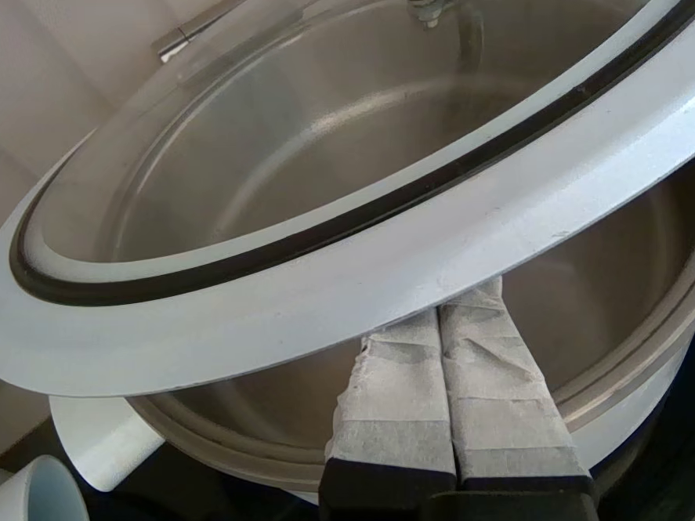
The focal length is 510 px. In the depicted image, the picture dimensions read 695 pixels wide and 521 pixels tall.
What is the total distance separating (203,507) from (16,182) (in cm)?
27.4

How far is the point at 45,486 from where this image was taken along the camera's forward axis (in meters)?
0.25

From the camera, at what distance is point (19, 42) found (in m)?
0.35

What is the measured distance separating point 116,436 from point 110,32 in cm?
28.3

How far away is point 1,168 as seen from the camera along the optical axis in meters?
0.39

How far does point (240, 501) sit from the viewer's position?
29.4 cm

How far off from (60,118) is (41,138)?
20mm

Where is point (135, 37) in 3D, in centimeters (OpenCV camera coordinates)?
(-15.3, -16.2, 38.7)

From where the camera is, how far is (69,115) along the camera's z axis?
391 mm

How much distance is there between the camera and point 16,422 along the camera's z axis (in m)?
0.39

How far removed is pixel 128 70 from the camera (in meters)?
0.40

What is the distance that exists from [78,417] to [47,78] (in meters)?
0.25

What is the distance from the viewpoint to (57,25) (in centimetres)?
35.8

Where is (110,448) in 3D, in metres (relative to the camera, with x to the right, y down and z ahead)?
(-0.108, 0.086, 0.241)

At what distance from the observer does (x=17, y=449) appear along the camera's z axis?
36.7 cm

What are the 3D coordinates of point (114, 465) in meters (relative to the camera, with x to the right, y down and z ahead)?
(-0.106, 0.094, 0.241)
